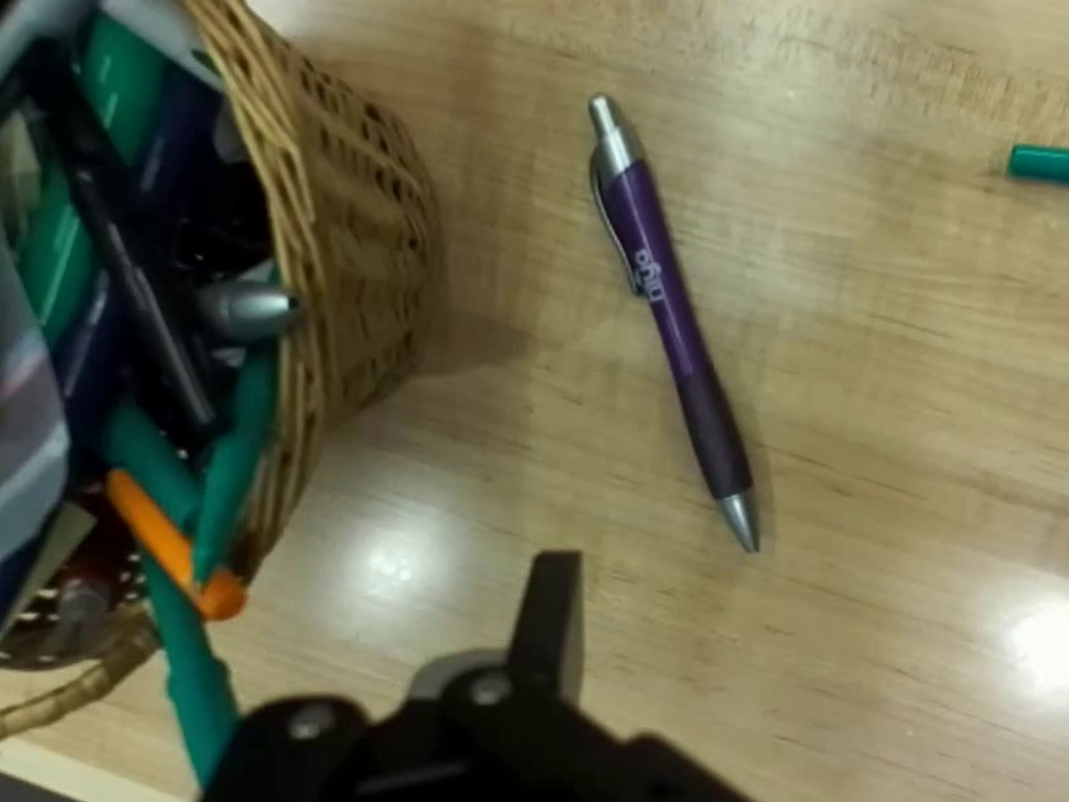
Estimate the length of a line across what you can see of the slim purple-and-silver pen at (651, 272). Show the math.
Physical size ≈ 13.6 cm
Edge pixels: (592, 98), (746, 550)
Size in the image = sqrt((746 - 592)^2 + (550 - 98)^2) = 478 px
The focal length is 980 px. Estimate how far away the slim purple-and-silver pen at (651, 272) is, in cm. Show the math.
Depth = focal length * physical size / size in the image = 980 * 13.6 / 478 = 27.9 cm
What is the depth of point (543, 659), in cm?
12.3
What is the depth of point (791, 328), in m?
0.29
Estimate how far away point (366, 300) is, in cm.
22.8
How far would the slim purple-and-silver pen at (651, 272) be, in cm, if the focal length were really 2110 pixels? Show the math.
Depth = focal length * physical size / size in the image = 2110 * 13.6 / 478 = 60.0 cm
